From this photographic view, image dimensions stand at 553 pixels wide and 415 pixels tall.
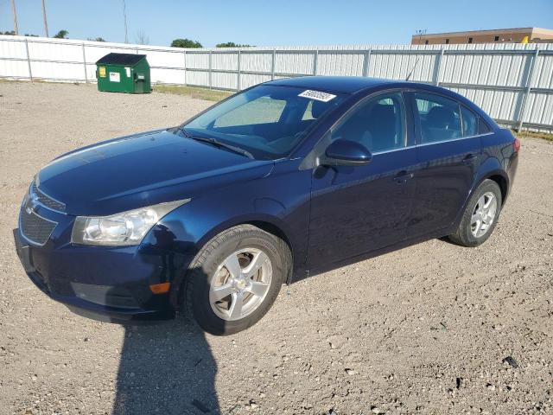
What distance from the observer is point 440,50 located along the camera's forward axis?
621 inches

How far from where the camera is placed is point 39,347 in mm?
2725

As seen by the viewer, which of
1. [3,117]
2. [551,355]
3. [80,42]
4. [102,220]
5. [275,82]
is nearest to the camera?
[102,220]

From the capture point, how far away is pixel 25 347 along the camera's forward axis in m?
2.72

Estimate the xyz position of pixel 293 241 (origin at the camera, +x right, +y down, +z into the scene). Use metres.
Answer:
(0.12, 0.24, 3.01)

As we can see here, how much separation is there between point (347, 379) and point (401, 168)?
1730 mm

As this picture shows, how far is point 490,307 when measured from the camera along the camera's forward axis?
3.48 m

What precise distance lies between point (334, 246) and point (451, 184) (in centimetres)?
143

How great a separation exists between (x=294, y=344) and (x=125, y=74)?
21.7m

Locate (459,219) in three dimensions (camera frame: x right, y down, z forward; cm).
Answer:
(180, 11, 426)

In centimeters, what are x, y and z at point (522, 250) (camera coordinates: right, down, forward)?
(263, 46, 462)

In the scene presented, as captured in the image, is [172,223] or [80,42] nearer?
[172,223]

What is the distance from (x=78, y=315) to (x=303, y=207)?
165cm

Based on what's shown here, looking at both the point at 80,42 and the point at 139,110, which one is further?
the point at 80,42

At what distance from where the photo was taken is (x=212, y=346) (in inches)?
111

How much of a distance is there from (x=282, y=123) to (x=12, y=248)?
2734 millimetres

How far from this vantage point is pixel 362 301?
11.4 feet

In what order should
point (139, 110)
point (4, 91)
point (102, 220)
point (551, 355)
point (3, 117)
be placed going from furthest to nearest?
point (4, 91), point (139, 110), point (3, 117), point (551, 355), point (102, 220)

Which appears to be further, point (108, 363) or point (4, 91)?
point (4, 91)

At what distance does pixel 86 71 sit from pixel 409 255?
92.5ft

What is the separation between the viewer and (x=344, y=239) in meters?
3.33

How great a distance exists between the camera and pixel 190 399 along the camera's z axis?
2.38m

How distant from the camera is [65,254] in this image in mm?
2488
